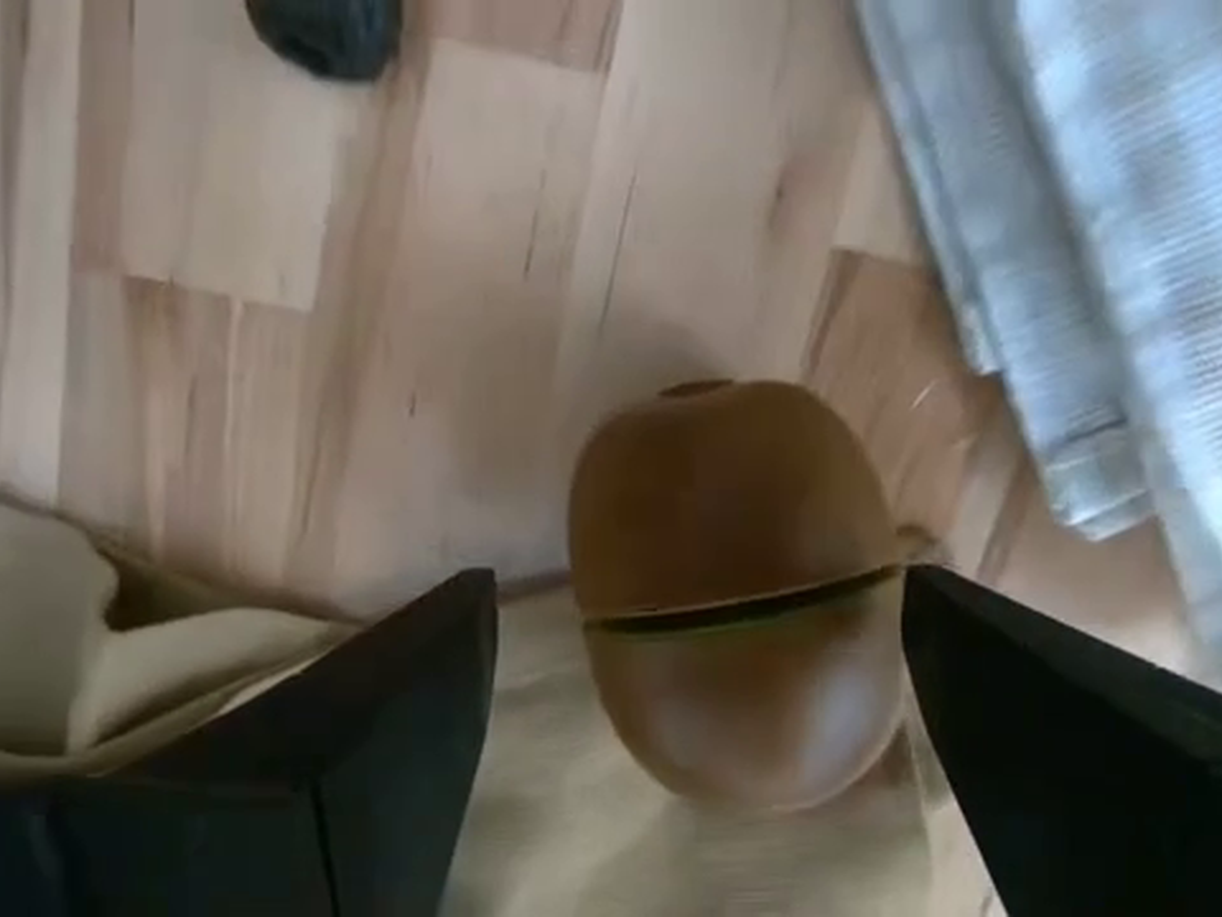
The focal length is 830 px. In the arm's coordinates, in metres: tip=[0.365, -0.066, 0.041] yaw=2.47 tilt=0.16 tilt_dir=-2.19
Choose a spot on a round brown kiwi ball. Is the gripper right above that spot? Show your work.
Round brown kiwi ball: at (731, 526)
Where the gripper would land: (709, 584)
Gap right in the image: about 0.003 m
Gap up in the image: about 0.007 m
Image right, in the arm's axes = (cos(yaw), sin(yaw)) = (cos(2.47), sin(2.47)) = (-0.783, 0.622)
Image up, in the arm's axes = (-sin(yaw), cos(yaw)) = (-0.622, -0.783)
Move = gap right * image right + gap up * image up = 0.003 * (-0.783, 0.622) + 0.007 * (-0.622, -0.783) = (-0.007, -0.004) m
Target = tip + move = (0.365, -0.066) + (-0.007, -0.004) = (0.358, -0.070) m
Length of the move = sqrt((-0.007)^2 + (-0.004)^2) = 0.008 m
Lined up (within 0.02 m)? 0.008 < 0.02, so yes
